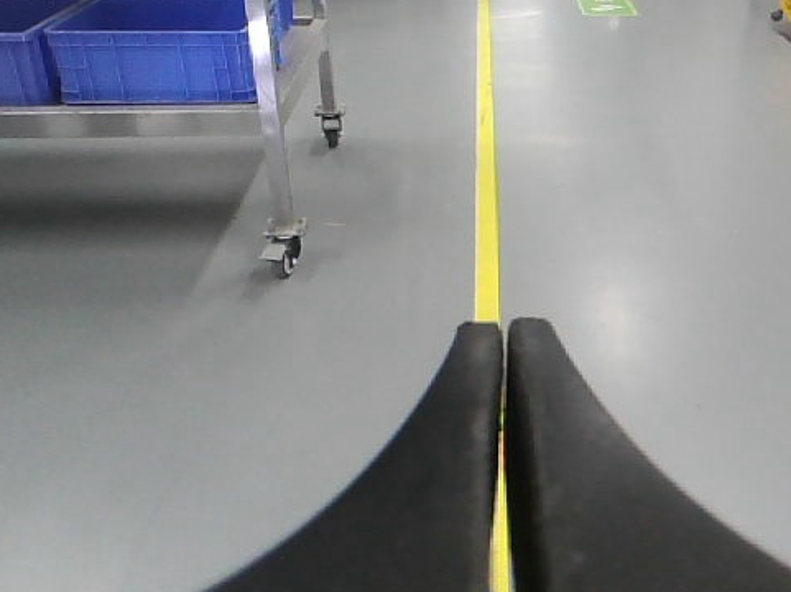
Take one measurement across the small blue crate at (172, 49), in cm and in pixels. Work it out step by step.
Real size ≈ 41.1 cm
Edges: (51, 49), (249, 49)
Size in pixels = 249 - 51 = 198 px
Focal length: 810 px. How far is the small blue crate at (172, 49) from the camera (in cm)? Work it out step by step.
Distance = focal length · real size / size in pixels = 810 · 41.1 / 198 = 168.1 cm
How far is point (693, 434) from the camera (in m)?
1.433
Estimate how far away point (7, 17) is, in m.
1.992
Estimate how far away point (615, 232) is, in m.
2.076
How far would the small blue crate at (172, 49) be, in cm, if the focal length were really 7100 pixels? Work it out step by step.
Distance = focal length · real size / size in pixels = 7100 · 41.1 / 198 = 1473.8 cm
